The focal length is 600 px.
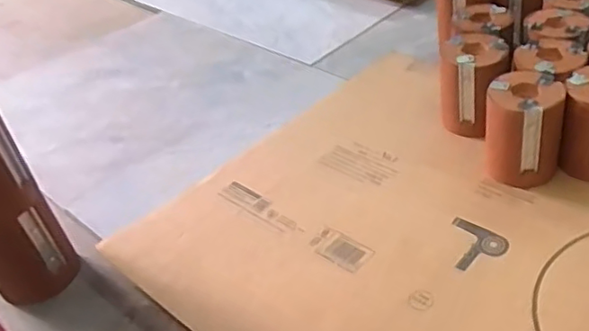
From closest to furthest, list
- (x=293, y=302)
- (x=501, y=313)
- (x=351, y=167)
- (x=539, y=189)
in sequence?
(x=501, y=313) → (x=293, y=302) → (x=539, y=189) → (x=351, y=167)

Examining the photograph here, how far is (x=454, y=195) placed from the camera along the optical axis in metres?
0.64

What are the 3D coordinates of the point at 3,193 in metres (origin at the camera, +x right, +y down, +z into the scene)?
(-0.262, 0.026, 0.588)

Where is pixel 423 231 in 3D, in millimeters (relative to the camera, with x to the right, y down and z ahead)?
(131, 68, 599)

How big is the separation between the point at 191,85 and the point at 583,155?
0.57 meters

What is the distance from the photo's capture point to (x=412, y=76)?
84.2cm

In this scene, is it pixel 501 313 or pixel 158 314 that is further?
pixel 158 314

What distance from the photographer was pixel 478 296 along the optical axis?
528mm

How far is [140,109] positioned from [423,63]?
0.41m

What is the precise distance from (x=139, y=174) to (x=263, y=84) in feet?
0.74

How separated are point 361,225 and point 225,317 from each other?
166 millimetres

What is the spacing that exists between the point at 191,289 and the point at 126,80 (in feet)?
1.52

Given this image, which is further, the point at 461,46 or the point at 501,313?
the point at 461,46

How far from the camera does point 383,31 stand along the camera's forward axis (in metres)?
0.96

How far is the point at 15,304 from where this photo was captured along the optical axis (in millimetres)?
653

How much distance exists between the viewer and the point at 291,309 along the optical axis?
1.834 feet

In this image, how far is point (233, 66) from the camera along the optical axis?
0.94 meters

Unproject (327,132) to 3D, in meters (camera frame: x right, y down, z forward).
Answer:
(0.043, -0.041, 0.756)

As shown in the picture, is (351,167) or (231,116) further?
(231,116)

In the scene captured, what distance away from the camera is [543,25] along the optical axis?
695 millimetres

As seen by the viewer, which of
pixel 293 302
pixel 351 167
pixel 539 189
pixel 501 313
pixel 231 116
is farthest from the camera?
pixel 231 116

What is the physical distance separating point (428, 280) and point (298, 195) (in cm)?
19.0

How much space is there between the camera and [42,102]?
961mm
